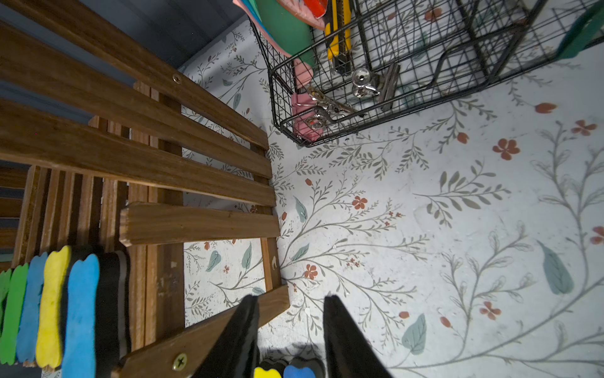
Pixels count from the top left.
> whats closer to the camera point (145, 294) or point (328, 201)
point (145, 294)
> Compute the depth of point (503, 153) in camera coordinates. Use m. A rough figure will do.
0.18 m
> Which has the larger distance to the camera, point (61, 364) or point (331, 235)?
point (331, 235)
